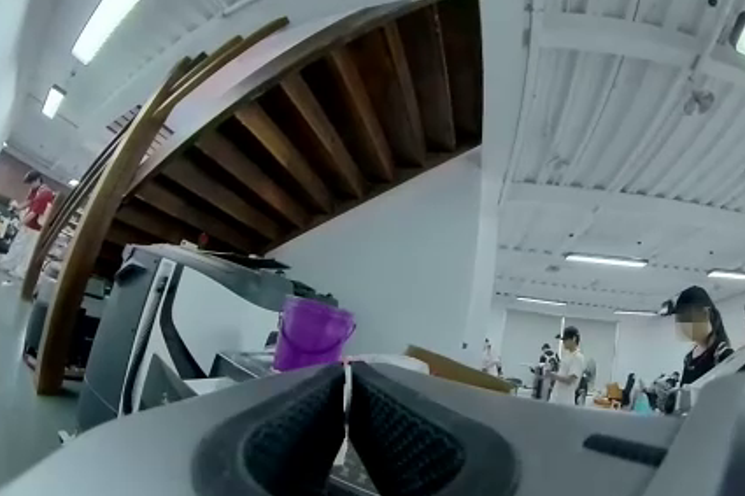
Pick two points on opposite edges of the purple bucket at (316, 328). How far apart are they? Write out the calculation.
Physical size ~ 13.4 cm
Edge pixels: (280, 332), (343, 343)
Size in pixels = sqrt((343 - 280)**2 + (343 - 332)**2) = 64 px
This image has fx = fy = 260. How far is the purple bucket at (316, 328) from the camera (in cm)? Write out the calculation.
Distance from the camera = focal length * physical size / size in pixels = 260 * 13.4 / 64 = 54.4 cm
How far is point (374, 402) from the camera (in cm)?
8.7
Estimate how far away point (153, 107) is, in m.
1.416
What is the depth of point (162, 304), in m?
0.741
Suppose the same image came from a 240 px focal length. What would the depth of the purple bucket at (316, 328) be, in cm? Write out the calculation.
Distance from the camera = focal length * physical size / size in pixels = 240 * 13.4 / 64 = 50.2 cm
